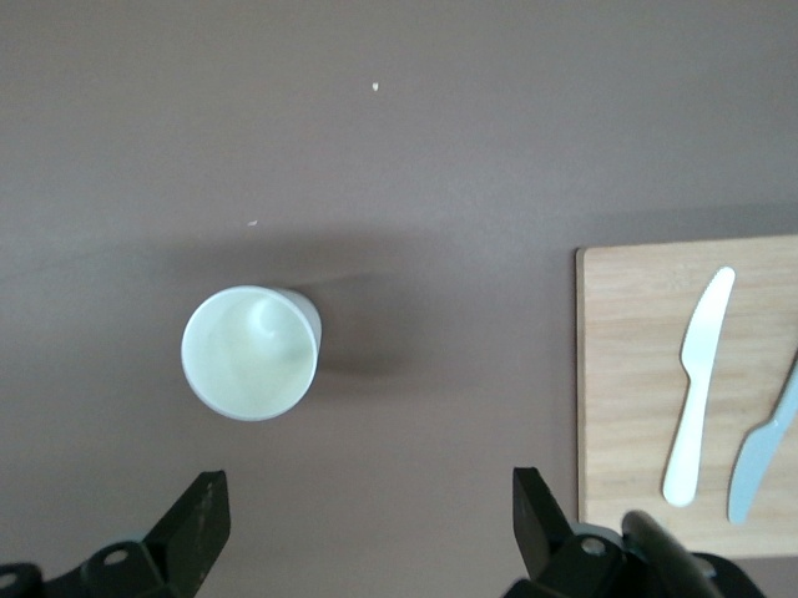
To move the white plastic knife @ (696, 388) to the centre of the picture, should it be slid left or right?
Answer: left
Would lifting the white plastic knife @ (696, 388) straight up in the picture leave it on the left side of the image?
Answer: no
